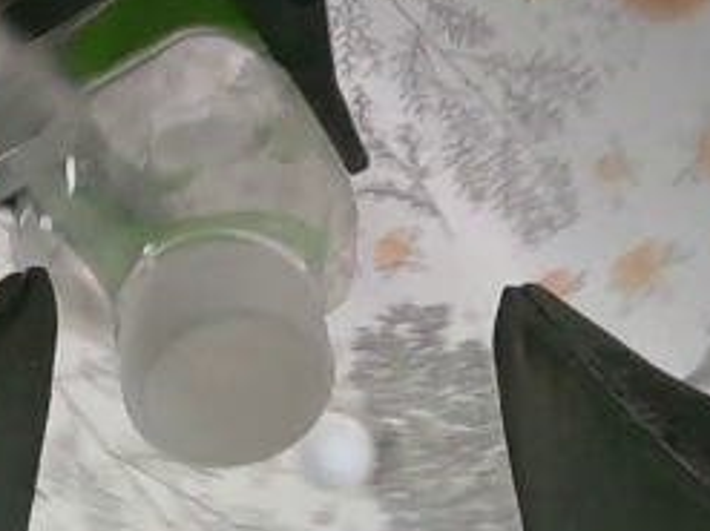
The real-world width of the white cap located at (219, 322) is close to 0.030m.
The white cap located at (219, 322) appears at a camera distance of 0.160m.
